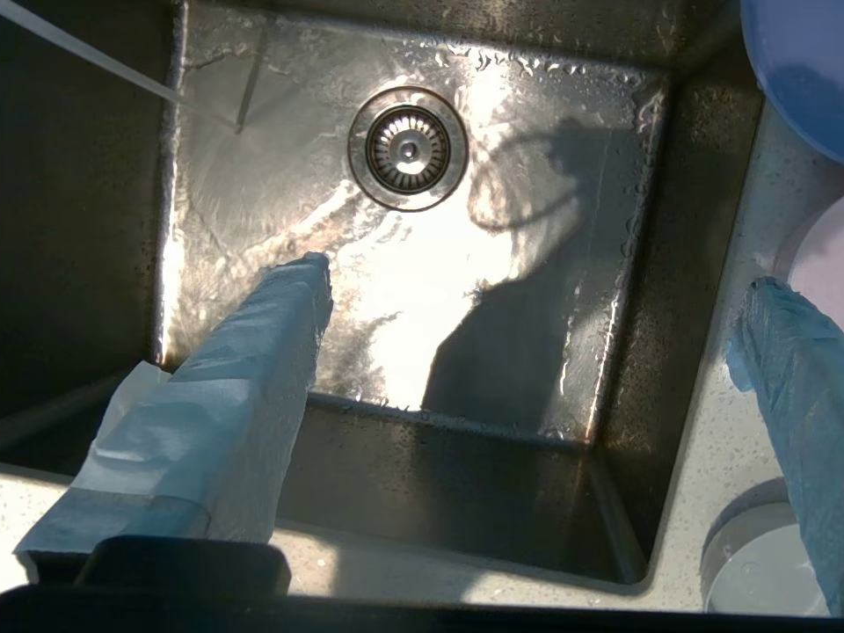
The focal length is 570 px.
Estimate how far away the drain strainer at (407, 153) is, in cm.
54.2
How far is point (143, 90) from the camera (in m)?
0.518
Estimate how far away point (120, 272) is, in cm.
53.2
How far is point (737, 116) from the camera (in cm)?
36.9
